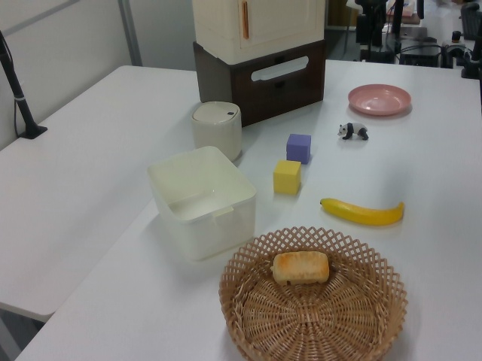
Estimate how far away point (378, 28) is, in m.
1.081
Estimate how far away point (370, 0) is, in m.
0.975
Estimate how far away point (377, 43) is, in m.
1.099
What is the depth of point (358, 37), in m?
0.996
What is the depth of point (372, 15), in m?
0.993
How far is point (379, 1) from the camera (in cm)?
97.6
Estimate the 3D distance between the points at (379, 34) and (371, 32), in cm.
9.4
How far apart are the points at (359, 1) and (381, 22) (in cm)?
9.2
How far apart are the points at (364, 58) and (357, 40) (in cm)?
5.2
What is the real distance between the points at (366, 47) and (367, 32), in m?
0.041
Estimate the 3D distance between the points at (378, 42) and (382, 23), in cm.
5.1
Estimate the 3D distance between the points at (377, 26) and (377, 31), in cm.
1.0
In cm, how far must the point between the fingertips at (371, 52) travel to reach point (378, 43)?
4.4
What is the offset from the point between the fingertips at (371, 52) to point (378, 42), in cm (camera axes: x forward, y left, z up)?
2.4, -2.3, 3.0
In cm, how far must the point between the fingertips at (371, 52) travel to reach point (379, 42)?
4.5
